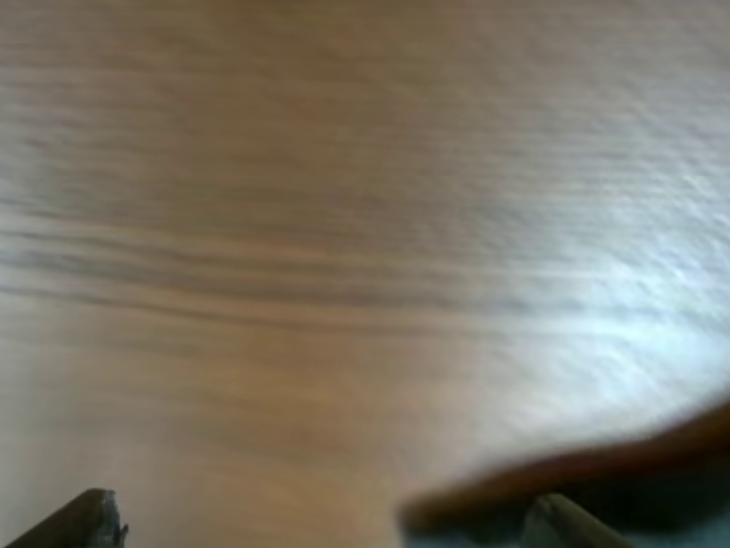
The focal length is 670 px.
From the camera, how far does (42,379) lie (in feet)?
0.685

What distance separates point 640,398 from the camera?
18.9cm

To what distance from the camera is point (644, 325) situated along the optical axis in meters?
0.172

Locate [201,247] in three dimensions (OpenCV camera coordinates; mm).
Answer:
(-42, -7, 169)

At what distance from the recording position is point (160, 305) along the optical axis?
0.183 metres

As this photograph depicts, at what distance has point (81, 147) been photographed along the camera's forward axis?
0.503 feet

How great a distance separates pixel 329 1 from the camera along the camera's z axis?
129mm

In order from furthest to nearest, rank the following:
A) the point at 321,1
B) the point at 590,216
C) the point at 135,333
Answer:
the point at 135,333, the point at 590,216, the point at 321,1

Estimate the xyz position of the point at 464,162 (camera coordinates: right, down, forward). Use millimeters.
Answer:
(21, -24, 148)

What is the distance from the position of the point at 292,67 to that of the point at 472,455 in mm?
133

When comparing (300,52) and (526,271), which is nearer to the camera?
(300,52)

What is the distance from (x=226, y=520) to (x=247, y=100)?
17.2 cm

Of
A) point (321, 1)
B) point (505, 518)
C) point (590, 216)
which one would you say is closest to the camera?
point (321, 1)

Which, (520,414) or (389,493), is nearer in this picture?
(520,414)

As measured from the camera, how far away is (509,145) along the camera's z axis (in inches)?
5.70

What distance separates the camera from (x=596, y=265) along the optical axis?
16.2cm

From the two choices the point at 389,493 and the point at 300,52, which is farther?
the point at 389,493

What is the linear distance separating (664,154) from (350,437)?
12.3 cm

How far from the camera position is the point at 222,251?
16.9 cm

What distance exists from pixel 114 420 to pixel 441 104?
15.2 centimetres

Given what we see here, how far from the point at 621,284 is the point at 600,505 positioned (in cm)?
8.7

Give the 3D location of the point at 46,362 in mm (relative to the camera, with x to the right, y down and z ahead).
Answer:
(-100, 28, 203)
